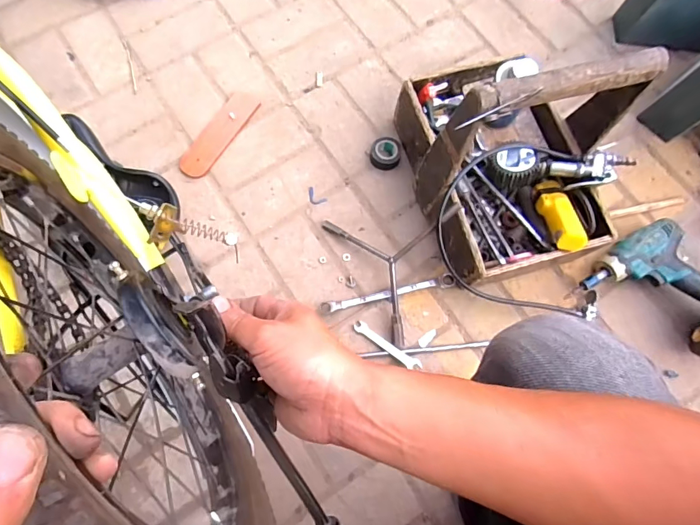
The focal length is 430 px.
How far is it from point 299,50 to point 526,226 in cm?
52.9

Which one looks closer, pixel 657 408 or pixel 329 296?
pixel 657 408

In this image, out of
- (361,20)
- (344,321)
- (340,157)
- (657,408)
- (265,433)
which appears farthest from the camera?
(361,20)

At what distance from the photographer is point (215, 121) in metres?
0.773

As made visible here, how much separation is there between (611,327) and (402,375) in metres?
0.606

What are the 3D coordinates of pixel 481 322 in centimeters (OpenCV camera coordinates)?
(20.8, 9.6, 70.3)

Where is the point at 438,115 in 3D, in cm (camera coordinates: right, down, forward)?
(14.7, -24.9, 73.8)

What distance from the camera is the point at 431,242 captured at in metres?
0.732

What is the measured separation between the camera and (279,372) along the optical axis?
10.15 inches

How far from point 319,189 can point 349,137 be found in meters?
0.116

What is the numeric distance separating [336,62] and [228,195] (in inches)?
13.24

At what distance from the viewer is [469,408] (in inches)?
9.78

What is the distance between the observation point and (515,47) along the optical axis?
2.836ft

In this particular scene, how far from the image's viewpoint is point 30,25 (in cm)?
79.5

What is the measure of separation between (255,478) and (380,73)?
28.65 inches

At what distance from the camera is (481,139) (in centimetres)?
72.5

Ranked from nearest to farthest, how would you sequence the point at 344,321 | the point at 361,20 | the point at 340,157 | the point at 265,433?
the point at 265,433
the point at 344,321
the point at 340,157
the point at 361,20

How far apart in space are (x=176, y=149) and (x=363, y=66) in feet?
1.264

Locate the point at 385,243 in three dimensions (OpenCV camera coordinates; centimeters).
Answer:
(5.7, -3.1, 72.7)

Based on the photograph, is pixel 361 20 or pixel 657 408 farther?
pixel 361 20

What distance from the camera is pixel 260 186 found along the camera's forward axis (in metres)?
0.743

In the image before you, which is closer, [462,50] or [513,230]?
[513,230]

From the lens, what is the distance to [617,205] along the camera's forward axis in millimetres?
774
